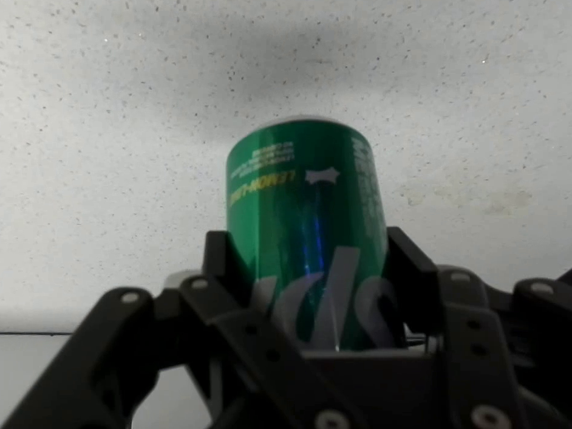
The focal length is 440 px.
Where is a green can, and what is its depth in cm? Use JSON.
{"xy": [307, 232], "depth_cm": 13.5}
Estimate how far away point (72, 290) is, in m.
0.538
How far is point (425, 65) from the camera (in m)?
0.308
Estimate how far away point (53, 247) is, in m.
0.466
